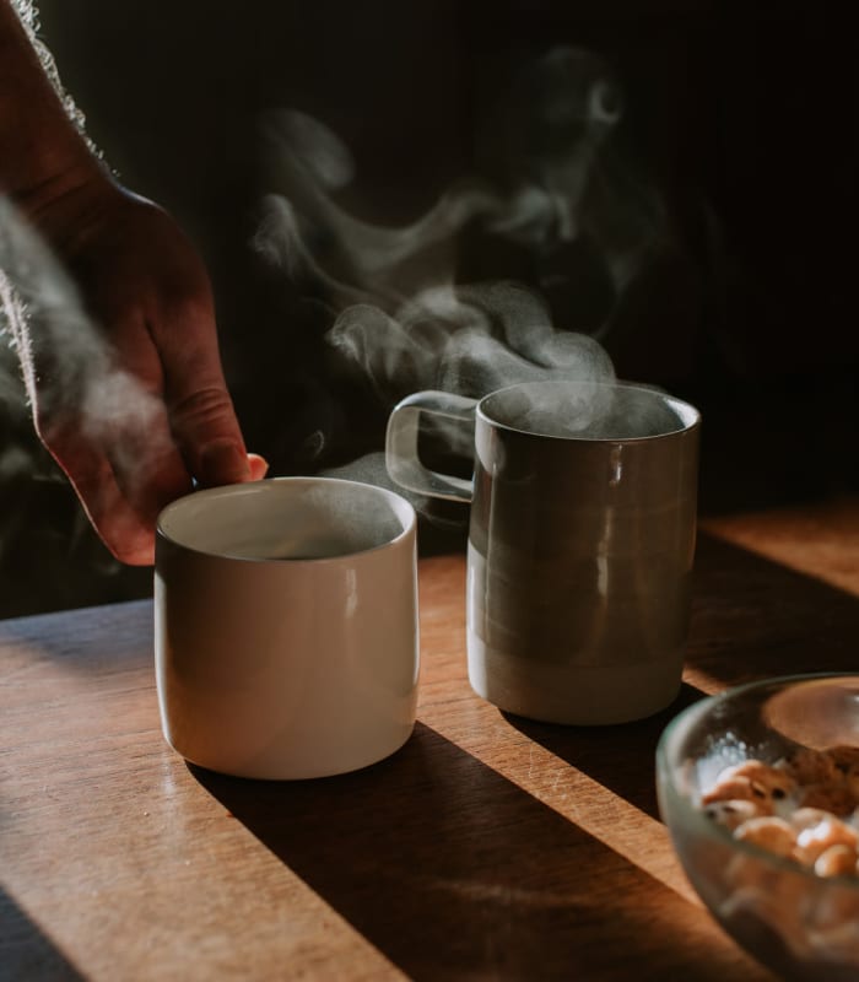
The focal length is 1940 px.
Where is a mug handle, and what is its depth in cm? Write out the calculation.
Pixel: (408, 444)
Endpoints: (425, 392), (426, 495)
Size in pixels = √((426 − 425)² + (495 − 392)²) = 103 px
Real size ≈ 3.7 cm
Depth = focal length × real size ÷ size in pixels = 1940 × 3.7 ÷ 103 = 69.7 cm
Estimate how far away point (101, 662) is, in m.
0.730
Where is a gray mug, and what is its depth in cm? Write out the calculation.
Pixel: (570, 543)
Endpoints: (535, 383), (609, 722)
Size in pixels = √((609 − 535)² + (722 − 383)²) = 347 px
Real size ≈ 11.8 cm
Depth = focal length × real size ÷ size in pixels = 1940 × 11.8 ÷ 347 = 66.0 cm
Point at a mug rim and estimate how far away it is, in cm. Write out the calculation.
Pixel: (259, 487)
Endpoints: (156, 524), (416, 517)
Size in pixels = √((416 − 156)² + (524 − 517)²) = 260 px
Real size ≈ 8.7 cm
Depth = focal length × real size ÷ size in pixels = 1940 × 8.7 ÷ 260 = 64.9 cm
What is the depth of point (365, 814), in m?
0.616
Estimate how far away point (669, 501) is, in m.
0.658
